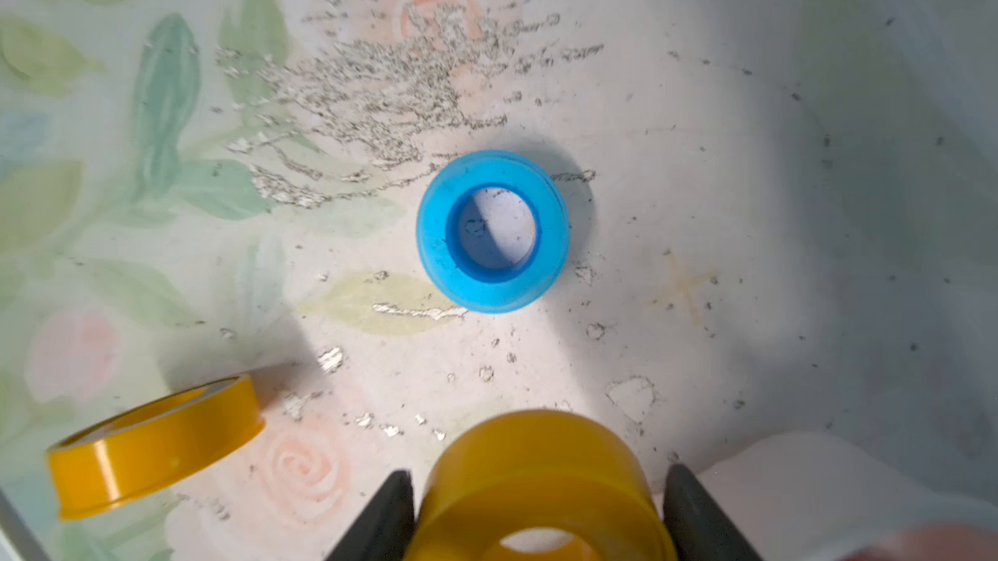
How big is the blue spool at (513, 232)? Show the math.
Actual span ≈ 5.3 cm
Edges: (416, 232), (569, 232)
Span in the image = 569 - 416 = 153 px
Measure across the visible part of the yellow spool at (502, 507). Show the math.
Actual span ≈ 4.1 cm
Edges: (421, 507), (654, 507)
Span in the image = 654 - 421 = 233 px
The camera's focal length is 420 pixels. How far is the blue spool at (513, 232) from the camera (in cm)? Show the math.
Depth = focal length * actual span / span in the image = 420 * 5.3 / 153 = 14.5 cm
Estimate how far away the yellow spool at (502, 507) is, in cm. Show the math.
Depth = focal length * actual span / span in the image = 420 * 4.1 / 233 = 7.4 cm
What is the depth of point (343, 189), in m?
0.164
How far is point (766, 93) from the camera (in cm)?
16.6
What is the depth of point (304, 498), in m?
0.176
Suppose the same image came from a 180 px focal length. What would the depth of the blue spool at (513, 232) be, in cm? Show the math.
Depth = focal length * actual span / span in the image = 180 * 5.3 / 153 = 6.2 cm
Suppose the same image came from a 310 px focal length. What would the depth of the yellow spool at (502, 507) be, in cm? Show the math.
Depth = focal length * actual span / span in the image = 310 * 4.1 / 233 = 5.5 cm
